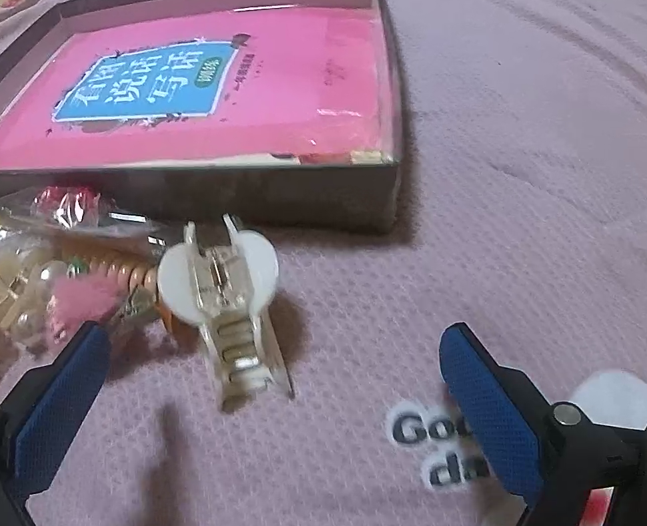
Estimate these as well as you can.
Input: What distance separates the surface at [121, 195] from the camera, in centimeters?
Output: The depth is 16.1 centimeters.
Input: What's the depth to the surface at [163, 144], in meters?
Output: Looks like 0.204 meters.
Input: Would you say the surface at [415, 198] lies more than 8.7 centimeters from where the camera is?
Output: Yes
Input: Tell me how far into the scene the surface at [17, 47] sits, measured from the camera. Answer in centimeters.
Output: It's 24.1 centimeters away.
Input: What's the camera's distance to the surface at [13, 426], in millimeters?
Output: Maybe 60 millimeters.
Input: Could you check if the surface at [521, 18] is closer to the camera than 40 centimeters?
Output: Yes
